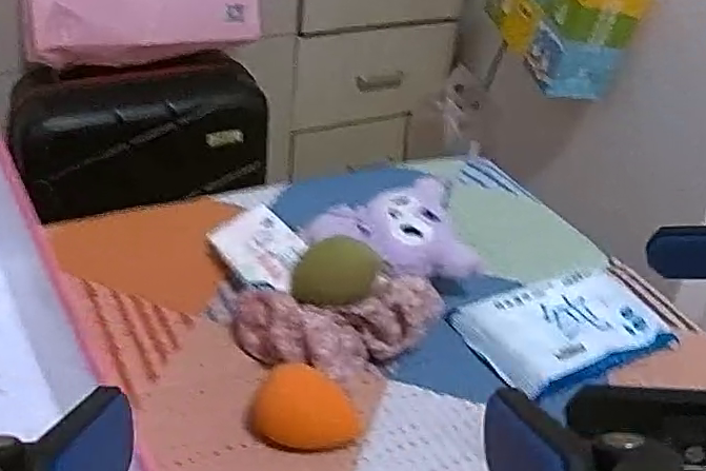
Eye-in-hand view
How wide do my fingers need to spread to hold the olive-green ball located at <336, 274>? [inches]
around 1.6 in
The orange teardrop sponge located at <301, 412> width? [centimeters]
around 5.4 cm
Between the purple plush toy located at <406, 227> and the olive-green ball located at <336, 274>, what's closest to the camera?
the olive-green ball
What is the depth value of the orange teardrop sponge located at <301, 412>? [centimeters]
around 35.7 cm
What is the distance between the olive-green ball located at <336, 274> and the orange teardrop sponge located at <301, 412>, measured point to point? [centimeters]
around 8.5 cm
